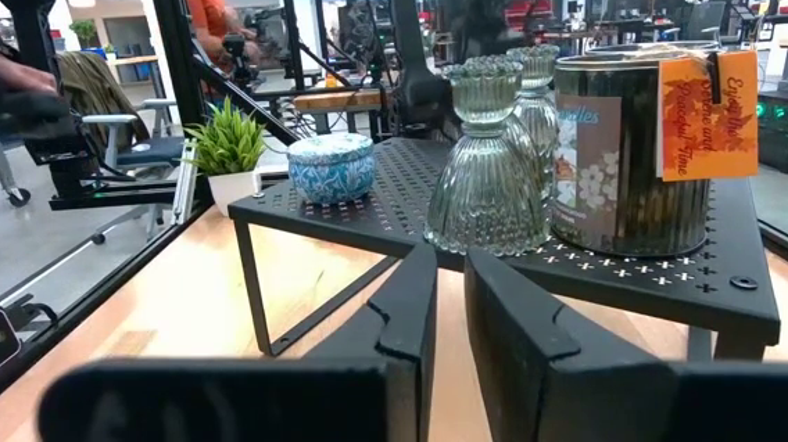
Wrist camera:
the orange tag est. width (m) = 0.04
